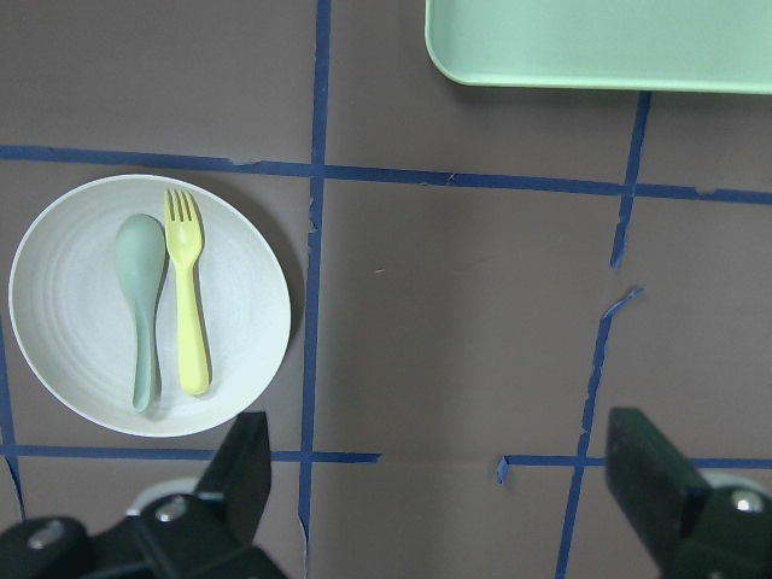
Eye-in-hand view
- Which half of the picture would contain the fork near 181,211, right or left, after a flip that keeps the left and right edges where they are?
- left
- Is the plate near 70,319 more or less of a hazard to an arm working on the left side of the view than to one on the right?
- more
